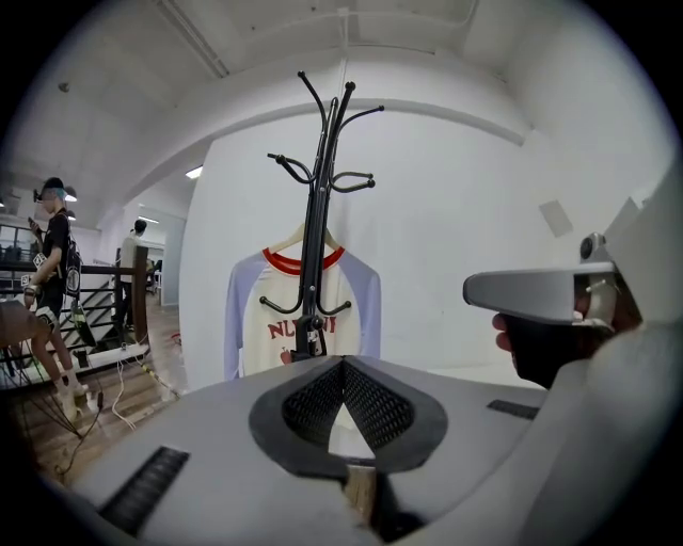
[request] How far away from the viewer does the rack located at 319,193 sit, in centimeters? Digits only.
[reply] 38.3
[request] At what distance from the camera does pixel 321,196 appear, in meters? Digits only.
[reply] 0.385
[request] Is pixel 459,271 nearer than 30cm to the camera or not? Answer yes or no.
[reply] No
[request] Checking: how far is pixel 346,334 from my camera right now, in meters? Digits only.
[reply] 0.485
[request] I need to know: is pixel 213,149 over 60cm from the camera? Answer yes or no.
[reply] Yes
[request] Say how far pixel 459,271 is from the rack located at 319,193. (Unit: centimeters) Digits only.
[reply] 65.5
